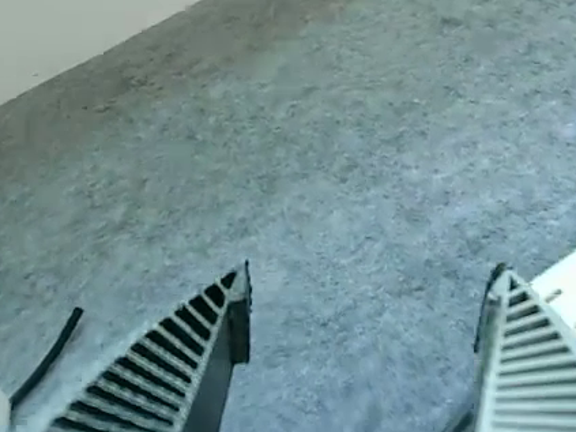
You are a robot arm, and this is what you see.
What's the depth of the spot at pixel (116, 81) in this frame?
It's about 16in away.
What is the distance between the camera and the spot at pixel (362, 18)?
Roughly 14in from the viewpoint.
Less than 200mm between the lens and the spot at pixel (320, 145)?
No.
